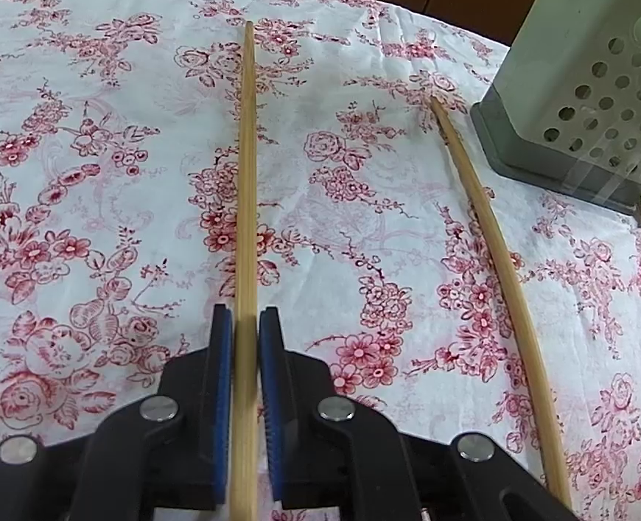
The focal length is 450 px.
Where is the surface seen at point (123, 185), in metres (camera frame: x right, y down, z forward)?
(-0.069, -0.026, 0.147)

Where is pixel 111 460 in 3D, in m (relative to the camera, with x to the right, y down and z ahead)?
(-0.031, 0.032, 0.060)

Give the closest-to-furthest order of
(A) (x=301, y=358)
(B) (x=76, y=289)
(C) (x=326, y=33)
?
(A) (x=301, y=358) → (B) (x=76, y=289) → (C) (x=326, y=33)

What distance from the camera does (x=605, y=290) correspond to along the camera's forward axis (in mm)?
196

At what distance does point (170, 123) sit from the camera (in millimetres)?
170

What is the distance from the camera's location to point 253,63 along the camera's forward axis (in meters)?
0.205

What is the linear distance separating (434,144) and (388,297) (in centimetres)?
9.7

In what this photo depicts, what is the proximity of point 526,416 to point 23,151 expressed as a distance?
209mm

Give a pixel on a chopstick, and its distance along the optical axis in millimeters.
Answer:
(246, 175), 161 millimeters

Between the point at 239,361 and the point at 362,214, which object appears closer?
the point at 239,361

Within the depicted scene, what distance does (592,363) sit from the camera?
0.552 feet

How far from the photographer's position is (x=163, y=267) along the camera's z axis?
13.5 centimetres

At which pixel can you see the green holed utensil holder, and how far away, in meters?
(614,86), 0.171 meters

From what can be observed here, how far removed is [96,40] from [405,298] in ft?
0.621

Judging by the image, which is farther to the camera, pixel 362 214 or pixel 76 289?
pixel 362 214

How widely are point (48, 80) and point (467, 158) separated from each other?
199mm

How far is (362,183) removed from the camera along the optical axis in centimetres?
18.3

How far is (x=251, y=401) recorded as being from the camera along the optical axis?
118mm

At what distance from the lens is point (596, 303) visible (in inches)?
7.42
